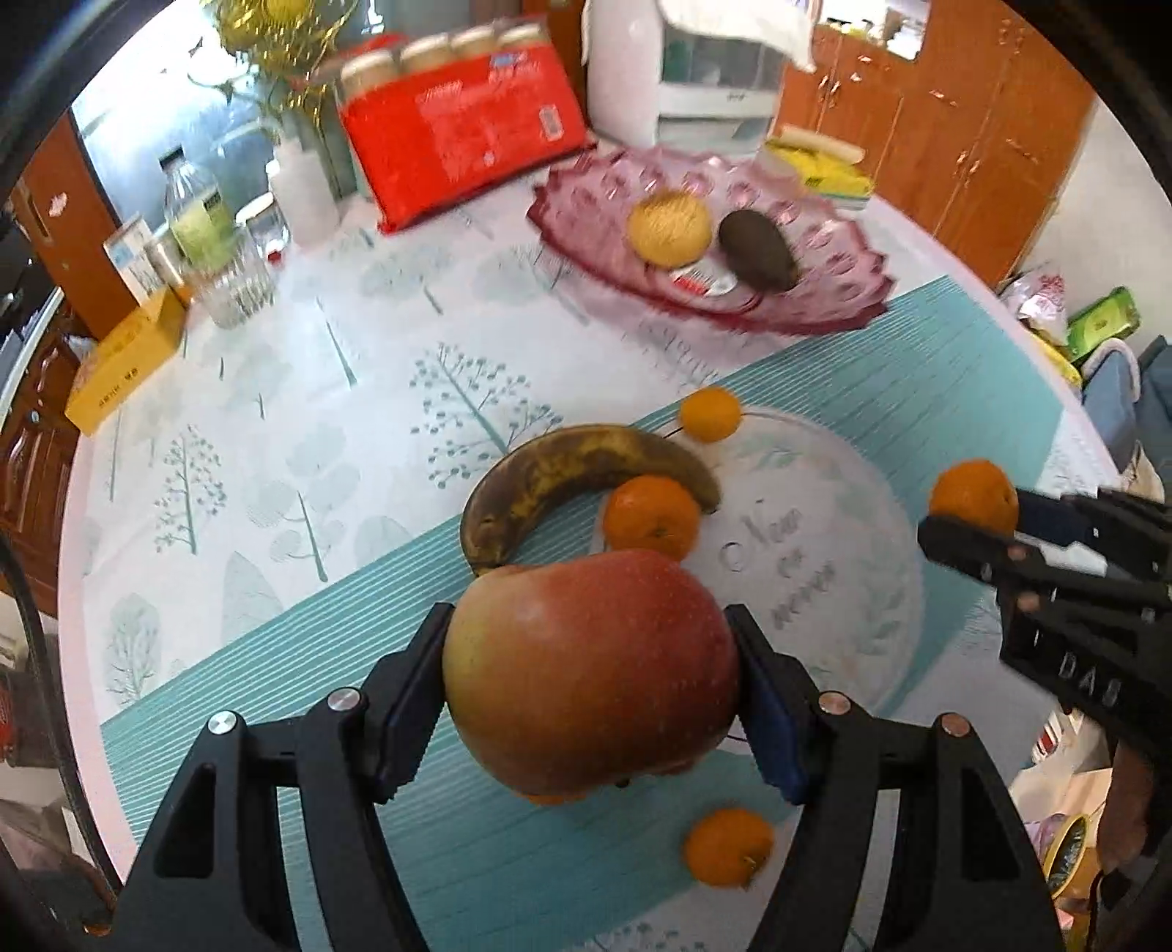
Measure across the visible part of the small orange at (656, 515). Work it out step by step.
Actual size ≈ 4.3 cm
Edge pixels: (605, 506), (698, 523)
Size in the image = √((698 − 605)² + (523 − 506)²) = 95 px
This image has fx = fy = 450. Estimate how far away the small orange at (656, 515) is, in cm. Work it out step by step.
Depth = focal length × actual size / size in the image = 450 × 4.3 / 95 = 20.4 cm
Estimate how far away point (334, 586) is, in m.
0.217
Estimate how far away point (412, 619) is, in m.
0.211
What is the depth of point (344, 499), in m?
0.241
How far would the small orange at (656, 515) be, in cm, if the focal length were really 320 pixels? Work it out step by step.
Depth = focal length × actual size / size in the image = 320 × 4.3 / 95 = 14.5 cm
